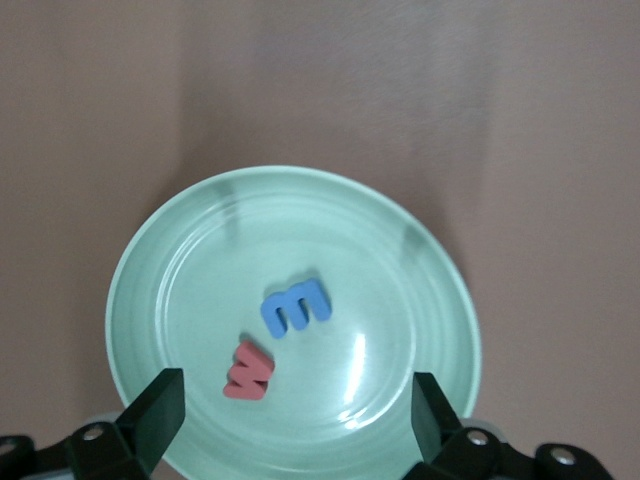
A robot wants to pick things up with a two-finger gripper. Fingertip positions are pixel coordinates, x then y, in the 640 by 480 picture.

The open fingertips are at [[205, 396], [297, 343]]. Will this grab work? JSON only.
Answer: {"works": false, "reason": "slips"}

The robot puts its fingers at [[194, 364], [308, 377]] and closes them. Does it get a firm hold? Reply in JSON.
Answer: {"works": true}

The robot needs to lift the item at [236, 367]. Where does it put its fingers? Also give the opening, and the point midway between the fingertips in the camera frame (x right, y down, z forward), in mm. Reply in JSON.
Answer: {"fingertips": [[214, 359], [287, 384]], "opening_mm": 46, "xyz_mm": [-43, 76, 230]}

